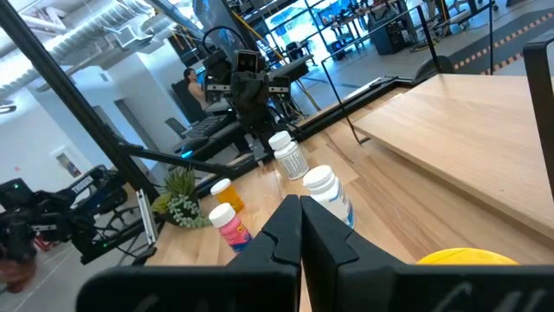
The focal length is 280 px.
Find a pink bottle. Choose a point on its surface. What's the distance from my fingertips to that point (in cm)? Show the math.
Where the fingertips would meet: pixel (301, 205), depth ≈ 10.9 cm
Pink bottle: pixel (226, 221), depth ≈ 42.6 cm
Forward = object depth − fingertip depth = 42.6 − 10.9 = 31.7 cm
Right of the fingertips ≈ -8.3 cm
Down from the fingertips ≈ 7.8 cm
Straight-line distance = √(forward² + right² + down²) = √(31.7² + (-8.3)² + 7.8²) = 33.7 cm
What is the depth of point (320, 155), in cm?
60.6
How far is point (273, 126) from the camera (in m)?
0.733
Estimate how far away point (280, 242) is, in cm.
6.9
